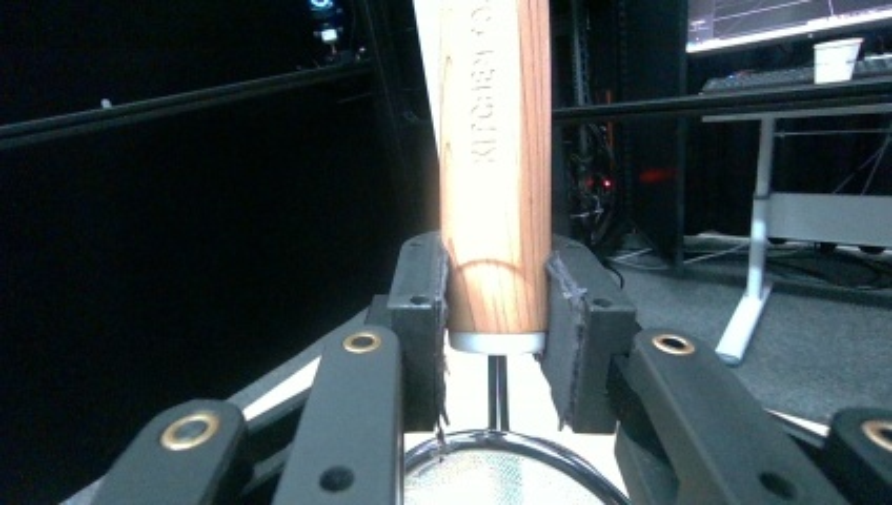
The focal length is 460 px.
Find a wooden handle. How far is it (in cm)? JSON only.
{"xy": [493, 127], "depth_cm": 9.2}
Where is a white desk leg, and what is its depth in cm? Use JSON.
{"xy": [745, 320], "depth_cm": 136.5}
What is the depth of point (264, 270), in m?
1.21
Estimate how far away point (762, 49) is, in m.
1.26
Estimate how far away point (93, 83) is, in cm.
92.1
